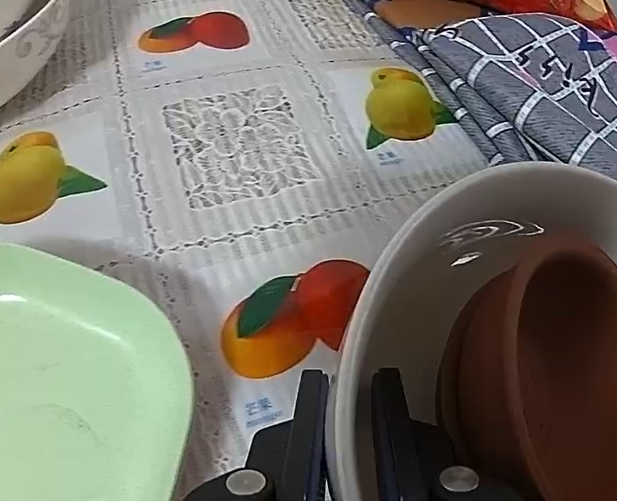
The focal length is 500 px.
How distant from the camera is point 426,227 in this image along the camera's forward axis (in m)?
0.098

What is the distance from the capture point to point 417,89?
0.332 meters

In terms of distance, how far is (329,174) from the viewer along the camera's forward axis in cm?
28.8

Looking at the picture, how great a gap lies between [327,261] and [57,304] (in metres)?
0.134

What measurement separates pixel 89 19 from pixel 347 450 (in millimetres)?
385

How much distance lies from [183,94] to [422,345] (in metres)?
0.251

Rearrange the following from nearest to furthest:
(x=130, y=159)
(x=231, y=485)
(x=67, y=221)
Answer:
(x=231, y=485), (x=67, y=221), (x=130, y=159)

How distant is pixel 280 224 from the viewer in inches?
10.48

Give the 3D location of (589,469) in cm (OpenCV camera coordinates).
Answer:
(6.8, 5.4, 10.0)

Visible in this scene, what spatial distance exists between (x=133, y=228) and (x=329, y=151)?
4.86 inches

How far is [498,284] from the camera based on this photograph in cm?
9.6

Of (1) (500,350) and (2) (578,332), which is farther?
(2) (578,332)

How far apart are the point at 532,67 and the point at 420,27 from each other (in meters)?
0.097

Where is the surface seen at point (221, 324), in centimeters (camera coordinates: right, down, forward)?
(-4.1, 3.4, 23.0)

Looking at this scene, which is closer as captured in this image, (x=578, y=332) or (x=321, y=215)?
(x=578, y=332)

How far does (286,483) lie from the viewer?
0.077m

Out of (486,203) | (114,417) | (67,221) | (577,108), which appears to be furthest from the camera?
(577,108)

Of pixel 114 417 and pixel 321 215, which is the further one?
pixel 321 215

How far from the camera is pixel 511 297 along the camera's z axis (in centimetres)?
8.8

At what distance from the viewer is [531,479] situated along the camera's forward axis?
0.077 m

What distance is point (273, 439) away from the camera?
0.300 ft

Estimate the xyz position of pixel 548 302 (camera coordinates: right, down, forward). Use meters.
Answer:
(0.060, 0.013, 0.116)

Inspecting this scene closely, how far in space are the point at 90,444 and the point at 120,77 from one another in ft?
0.762
